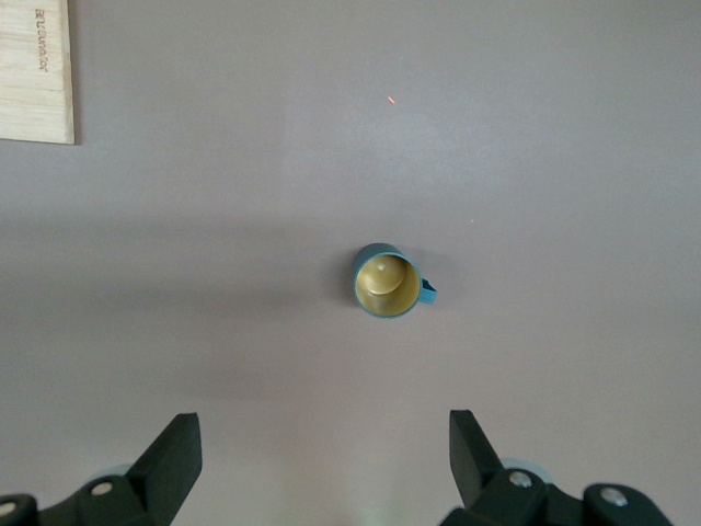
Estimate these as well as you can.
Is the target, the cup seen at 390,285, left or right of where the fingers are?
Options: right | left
right
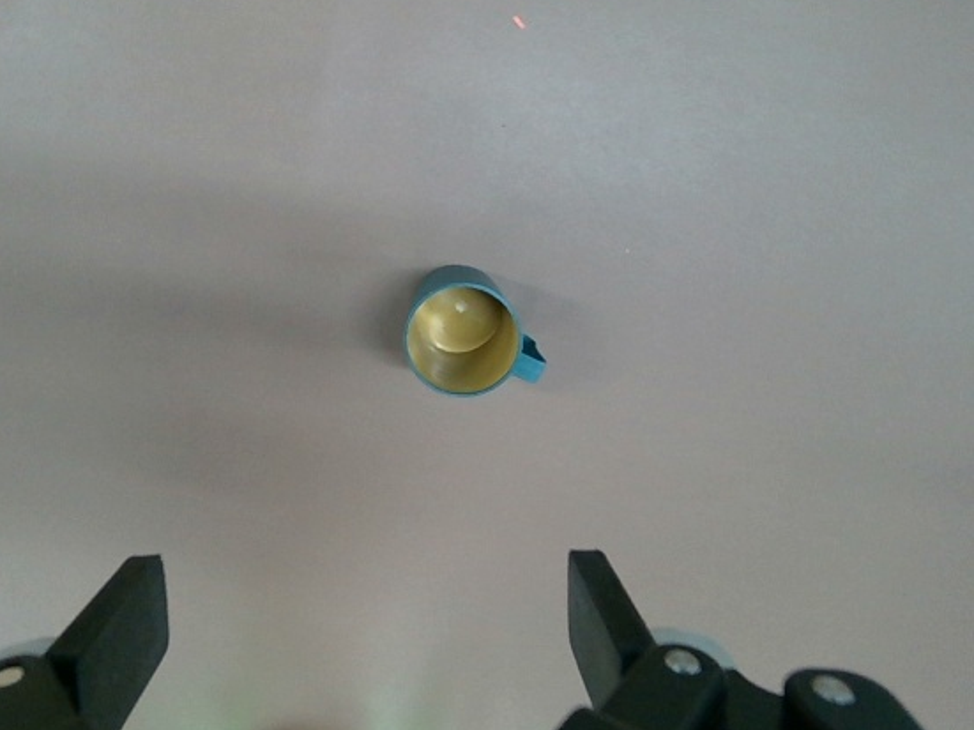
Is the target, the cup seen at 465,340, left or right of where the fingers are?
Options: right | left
right
